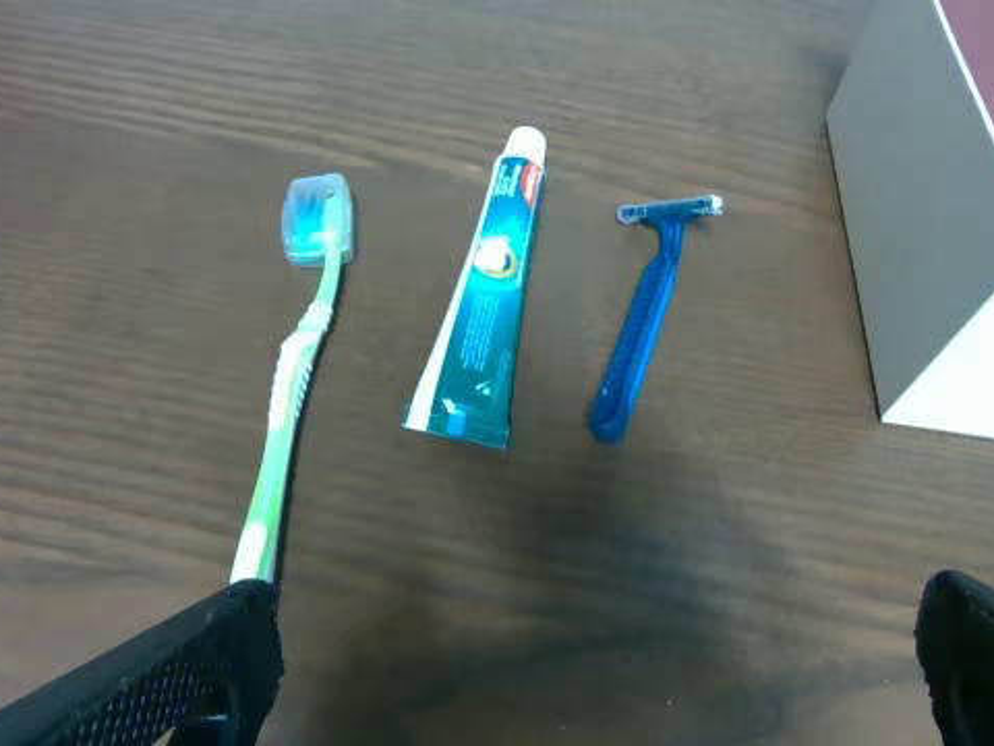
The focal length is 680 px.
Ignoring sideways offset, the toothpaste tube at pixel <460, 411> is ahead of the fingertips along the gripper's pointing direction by 120 millimetres.
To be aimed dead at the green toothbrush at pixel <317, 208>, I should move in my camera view up.
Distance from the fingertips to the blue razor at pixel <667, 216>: 219 millimetres.
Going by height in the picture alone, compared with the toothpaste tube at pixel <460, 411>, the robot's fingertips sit lower.
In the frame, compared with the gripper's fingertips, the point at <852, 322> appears higher.
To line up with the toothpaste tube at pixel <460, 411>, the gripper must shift left.
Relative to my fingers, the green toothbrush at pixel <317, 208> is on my left.
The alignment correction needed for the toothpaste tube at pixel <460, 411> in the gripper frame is 40 millimetres left and 35 millimetres down.
